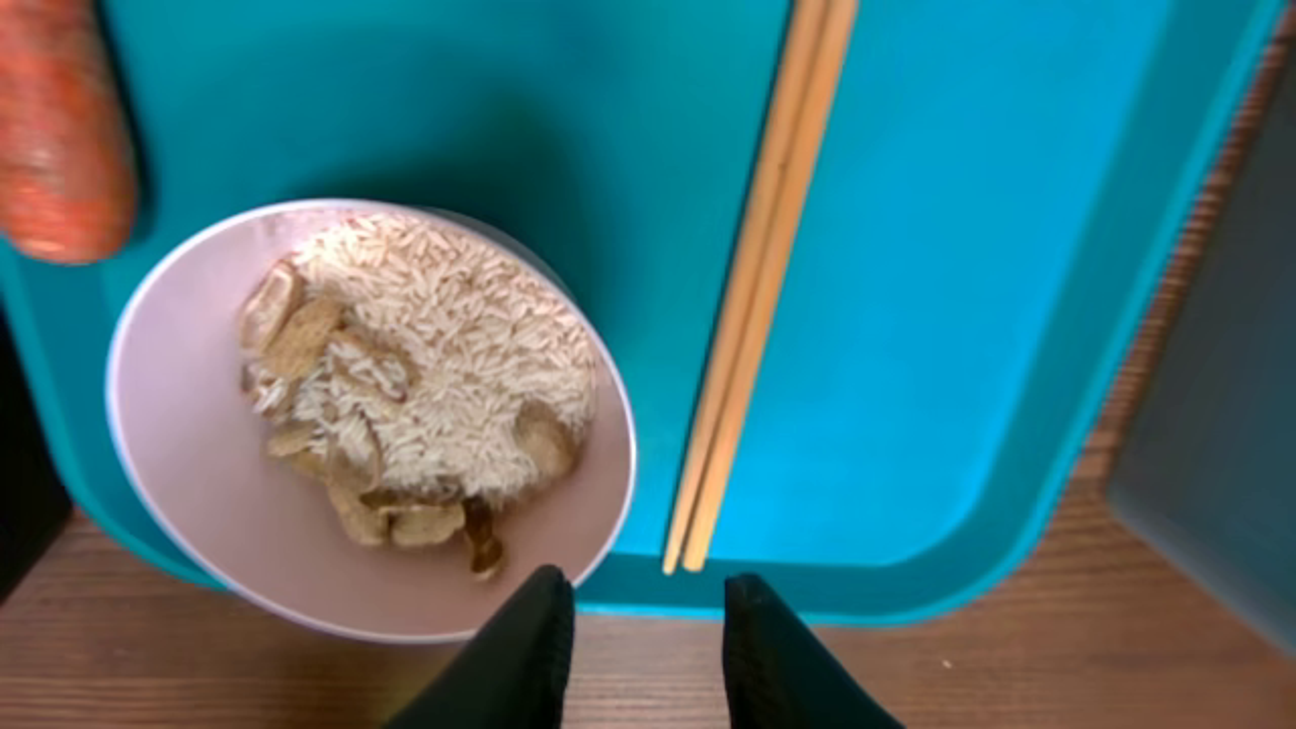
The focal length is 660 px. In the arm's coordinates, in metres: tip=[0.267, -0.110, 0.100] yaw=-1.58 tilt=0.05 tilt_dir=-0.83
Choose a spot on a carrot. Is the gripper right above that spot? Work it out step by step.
Carrot: at (69, 195)
Where the gripper would land: (634, 333)
Gap right in the picture ≈ -0.126 m
Gap up in the picture ≈ 0.044 m
Picture right, in the arm's axes = (cos(yaw), sin(yaw)) = (cos(-1.58), sin(-1.58)) = (-0.009, -1.000)
Picture up, in the arm's axes = (-sin(yaw), cos(yaw)) = (1.000, -0.009)
Move = gap right × picture right + gap up × picture up = -0.126 × (-0.009, -1.000) + 0.044 × (1.000, -0.009) = (0.045, 0.126) m
Goal = tip + move = (0.267, -0.110) + (0.045, 0.126) = (0.312, 0.016) m
Length of the move = √(0.045² + 0.126²) = 0.134 m
Lined up (within 0.02 m)? 0.134 ≥ 0.02, so no
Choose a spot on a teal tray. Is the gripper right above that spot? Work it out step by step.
Teal tray: at (555, 118)
Where the gripper would land: (634, 333)
Gap right in the picture ≈ -0.020 m
Gap up in the picture ≈ 0.059 m
Picture right, in the arm's axes = (cos(yaw), sin(yaw)) = (cos(-1.58), sin(-1.58)) = (-0.009, -1.000)
Picture up, in the arm's axes = (-sin(yaw), cos(yaw)) = (1.000, -0.009)
Move = gap right × picture right + gap up × picture up = -0.020 × (-0.009, -1.000) + 0.059 × (1.000, -0.009) = (0.059, 0.019) m
Goal = tip + move = (0.267, -0.110) + (0.059, 0.019) = (0.326, -0.091) m
Length of the move = √(0.059² + 0.019²) = 0.062 m
Lined up (within 0.02 m)? 0.062 ≥ 0.02, so no
